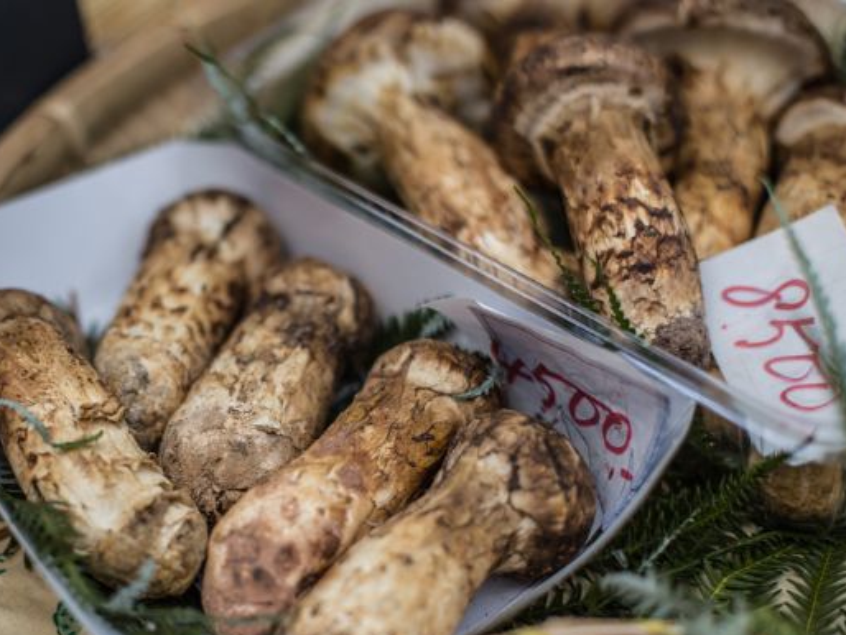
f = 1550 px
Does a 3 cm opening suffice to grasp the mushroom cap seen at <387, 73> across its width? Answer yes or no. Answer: No
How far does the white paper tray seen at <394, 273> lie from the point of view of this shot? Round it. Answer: The distance from the camera to the white paper tray seen at <394, 273> is 47 cm.
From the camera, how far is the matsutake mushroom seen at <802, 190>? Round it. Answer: In camera coordinates, the matsutake mushroom seen at <802, 190> has a depth of 46 cm.
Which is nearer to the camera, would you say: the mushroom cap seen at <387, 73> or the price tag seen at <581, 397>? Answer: Of the mushroom cap seen at <387, 73> and the price tag seen at <581, 397>, nearest the camera position is the price tag.
